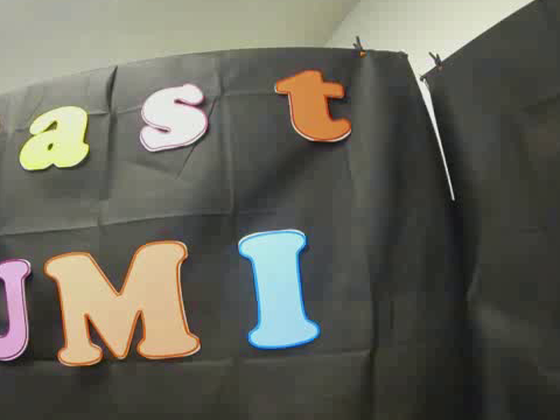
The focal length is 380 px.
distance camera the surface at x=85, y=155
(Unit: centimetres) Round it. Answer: The surface at x=85, y=155 sits about 95 cm away.
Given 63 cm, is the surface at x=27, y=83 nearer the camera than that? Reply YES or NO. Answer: NO
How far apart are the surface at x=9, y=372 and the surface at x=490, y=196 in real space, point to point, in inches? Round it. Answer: Approximately 52 in.
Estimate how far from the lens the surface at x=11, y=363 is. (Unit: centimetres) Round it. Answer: About 70 cm from the camera.
